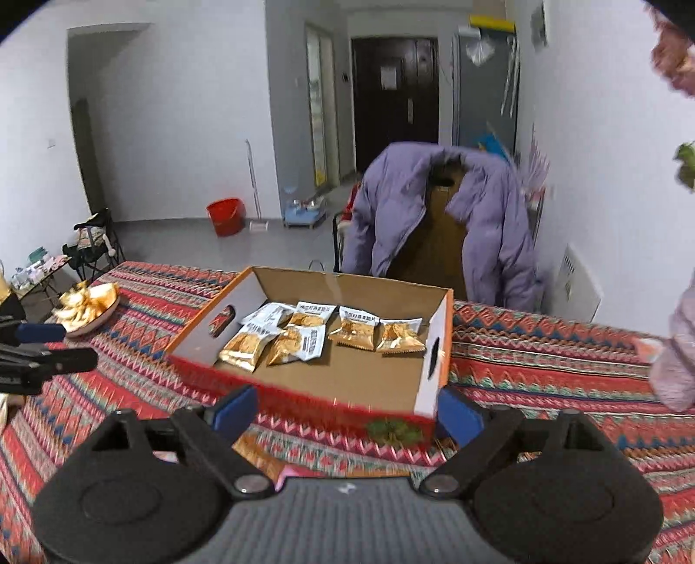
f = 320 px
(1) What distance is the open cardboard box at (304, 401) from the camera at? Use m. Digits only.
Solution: 0.31
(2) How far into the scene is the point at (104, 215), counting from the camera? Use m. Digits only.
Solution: 1.79
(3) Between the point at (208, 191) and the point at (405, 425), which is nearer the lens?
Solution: point at (405, 425)
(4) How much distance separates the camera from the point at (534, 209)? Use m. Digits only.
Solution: 1.55
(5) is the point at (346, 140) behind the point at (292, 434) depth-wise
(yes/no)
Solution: Yes.
